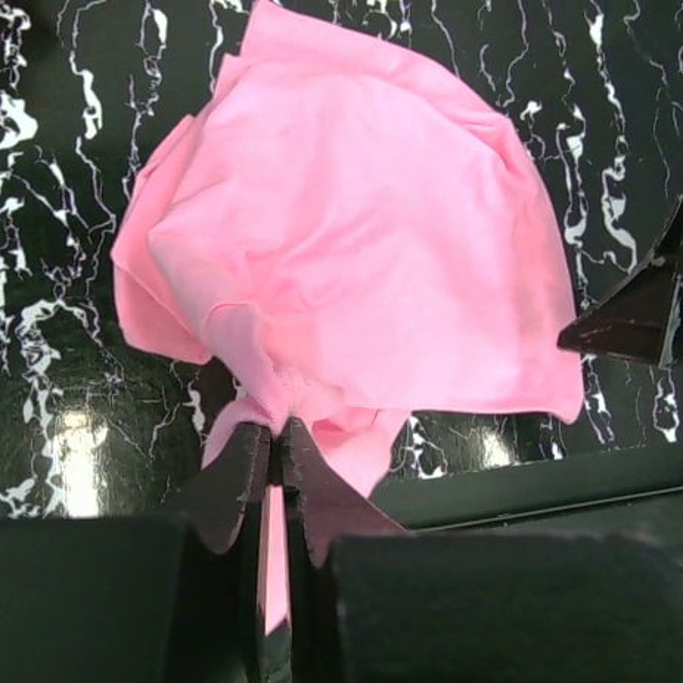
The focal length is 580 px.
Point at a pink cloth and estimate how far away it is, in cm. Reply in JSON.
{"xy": [340, 232], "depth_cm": 38.5}
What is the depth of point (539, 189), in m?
0.45
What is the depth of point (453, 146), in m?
0.42
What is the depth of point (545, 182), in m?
0.47
